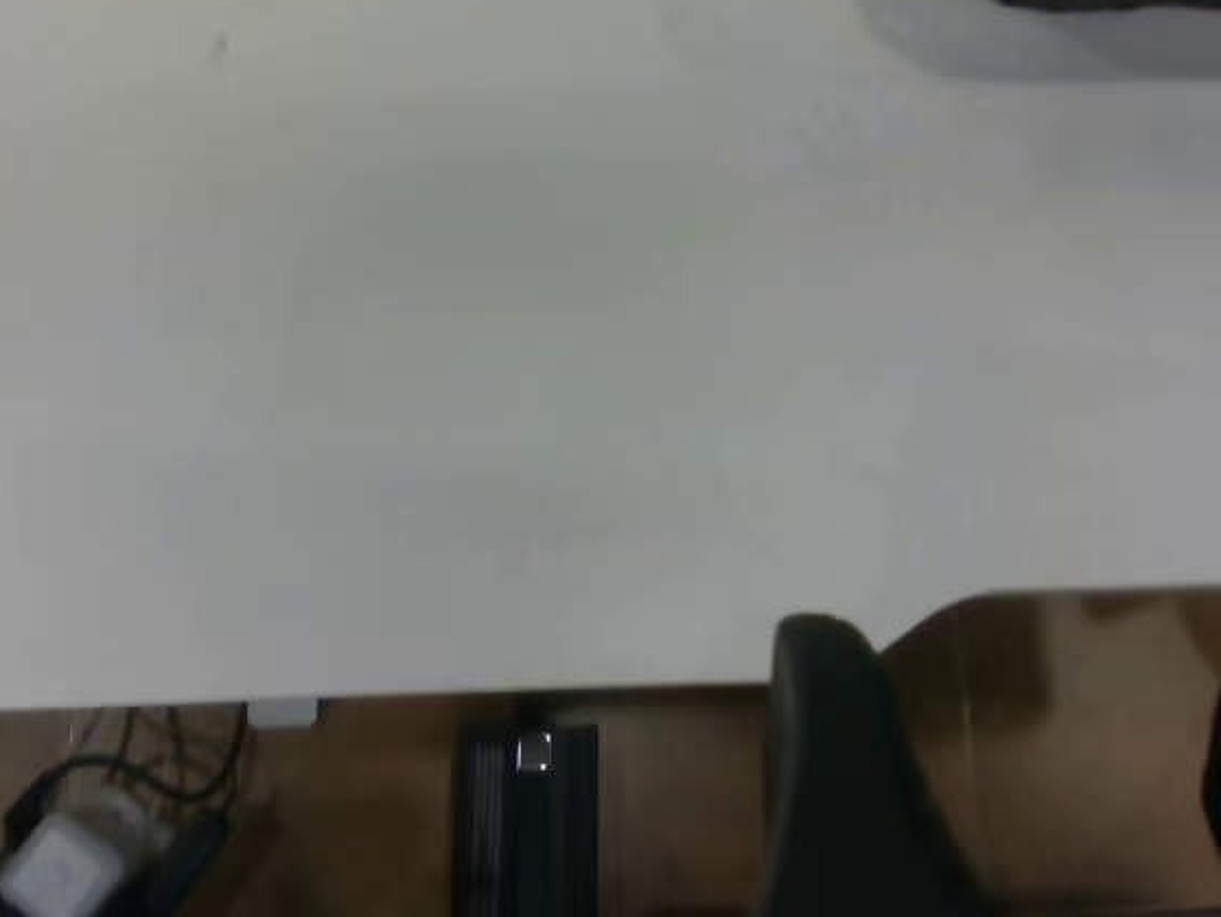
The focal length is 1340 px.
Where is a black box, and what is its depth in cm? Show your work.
Location: (526, 810)
Endpoints: (456, 819), (598, 819)
Size in pixels = 598 - 456 = 142 px
Physical size ≈ 12.3 cm
Depth = focal length · physical size / size in pixels = 1340 · 12.3 / 142 = 116.1 cm
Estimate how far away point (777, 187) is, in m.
0.439
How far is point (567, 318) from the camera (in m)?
0.426
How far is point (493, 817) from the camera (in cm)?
115.3
